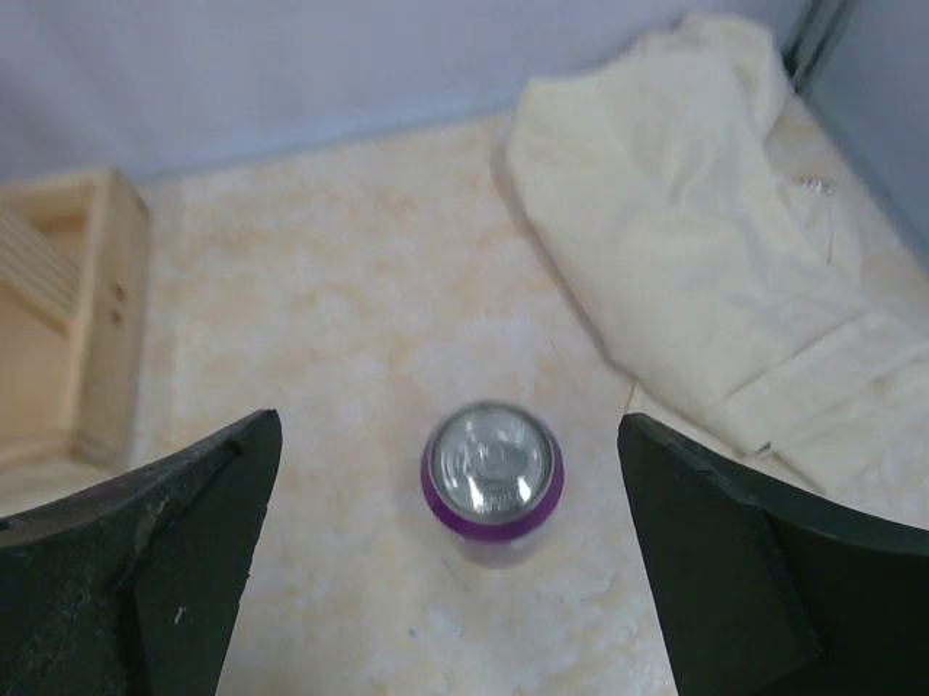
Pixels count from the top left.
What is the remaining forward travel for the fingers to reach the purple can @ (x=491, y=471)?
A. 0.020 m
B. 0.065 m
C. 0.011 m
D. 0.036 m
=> D
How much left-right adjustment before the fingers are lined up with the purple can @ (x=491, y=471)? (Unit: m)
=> 0.015 m right
